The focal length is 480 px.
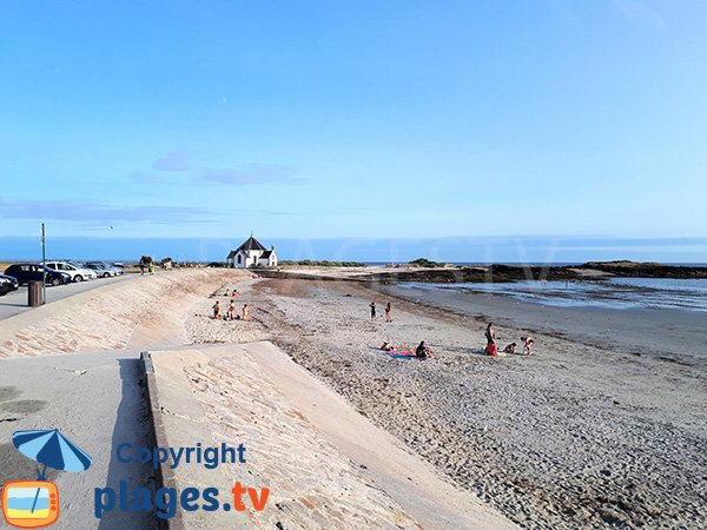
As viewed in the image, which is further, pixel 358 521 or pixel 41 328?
pixel 41 328

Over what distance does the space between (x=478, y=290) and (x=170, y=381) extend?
171 ft

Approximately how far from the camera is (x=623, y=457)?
378 inches

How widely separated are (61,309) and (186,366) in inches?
379

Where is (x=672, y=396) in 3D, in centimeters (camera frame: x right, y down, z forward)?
(933, 385, 1396)

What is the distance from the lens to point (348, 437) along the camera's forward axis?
30.2 ft

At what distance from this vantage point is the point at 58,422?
249 inches

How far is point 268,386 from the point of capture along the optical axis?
440 inches

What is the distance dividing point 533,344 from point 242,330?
13606 mm

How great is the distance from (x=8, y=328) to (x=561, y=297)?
46.2 meters

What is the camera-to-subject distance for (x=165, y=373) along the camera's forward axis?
8812 millimetres

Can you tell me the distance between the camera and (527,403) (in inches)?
511

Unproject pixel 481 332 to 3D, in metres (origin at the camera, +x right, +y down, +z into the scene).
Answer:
(6.77, 3.59, 25.25)

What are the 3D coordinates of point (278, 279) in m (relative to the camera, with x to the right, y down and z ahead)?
(-10.70, 2.11, 68.19)

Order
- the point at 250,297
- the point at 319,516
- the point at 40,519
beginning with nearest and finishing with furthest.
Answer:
the point at 40,519 < the point at 319,516 < the point at 250,297

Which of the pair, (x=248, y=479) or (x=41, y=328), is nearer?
(x=248, y=479)

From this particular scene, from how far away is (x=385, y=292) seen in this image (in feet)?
171

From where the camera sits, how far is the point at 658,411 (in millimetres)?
12547

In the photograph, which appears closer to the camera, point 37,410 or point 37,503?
point 37,503

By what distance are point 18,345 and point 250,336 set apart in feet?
32.8

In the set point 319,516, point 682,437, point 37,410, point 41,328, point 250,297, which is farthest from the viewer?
point 250,297

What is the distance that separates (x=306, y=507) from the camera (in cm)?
525

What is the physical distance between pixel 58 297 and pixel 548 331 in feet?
79.7
